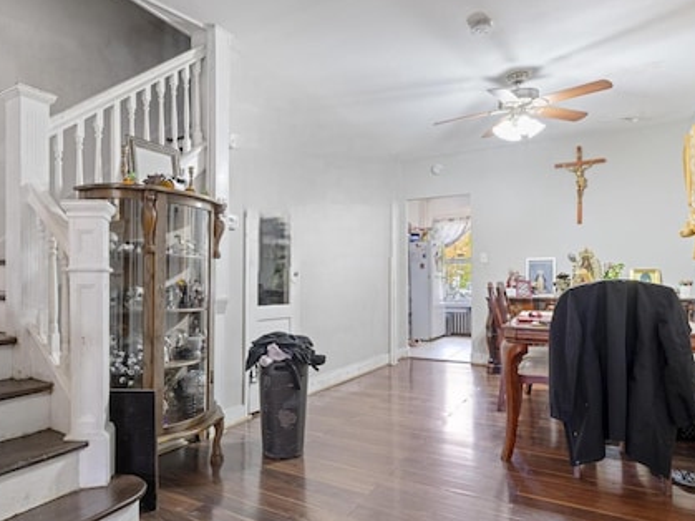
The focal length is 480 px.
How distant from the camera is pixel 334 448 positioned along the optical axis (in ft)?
9.56

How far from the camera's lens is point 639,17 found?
10.8 ft

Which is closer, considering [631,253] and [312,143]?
[312,143]

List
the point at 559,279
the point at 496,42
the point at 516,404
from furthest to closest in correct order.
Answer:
the point at 559,279
the point at 496,42
the point at 516,404

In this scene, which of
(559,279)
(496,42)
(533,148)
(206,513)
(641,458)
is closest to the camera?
(206,513)

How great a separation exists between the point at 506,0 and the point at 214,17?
1739 mm

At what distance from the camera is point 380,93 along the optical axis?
14.2 feet

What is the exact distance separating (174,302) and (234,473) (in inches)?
38.2

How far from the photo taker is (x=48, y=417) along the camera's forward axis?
1907mm

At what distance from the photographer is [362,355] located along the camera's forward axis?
544 cm

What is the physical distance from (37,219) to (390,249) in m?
4.58

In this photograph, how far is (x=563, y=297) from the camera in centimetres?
258

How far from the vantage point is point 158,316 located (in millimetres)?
2301

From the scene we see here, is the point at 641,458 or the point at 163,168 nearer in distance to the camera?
the point at 641,458

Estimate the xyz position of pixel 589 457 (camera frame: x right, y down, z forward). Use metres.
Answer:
(1.16, 0.96, 2.42)

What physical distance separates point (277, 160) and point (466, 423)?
2550mm

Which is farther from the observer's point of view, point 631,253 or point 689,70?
point 631,253

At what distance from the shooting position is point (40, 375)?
1983 millimetres

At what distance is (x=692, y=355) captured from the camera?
235 centimetres

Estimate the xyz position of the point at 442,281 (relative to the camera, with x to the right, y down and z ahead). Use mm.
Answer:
(1790, 431, 9646)

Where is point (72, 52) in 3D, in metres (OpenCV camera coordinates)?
(-1.96, -1.47, 3.32)

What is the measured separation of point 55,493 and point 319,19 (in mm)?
2936

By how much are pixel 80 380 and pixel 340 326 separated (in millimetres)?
3386
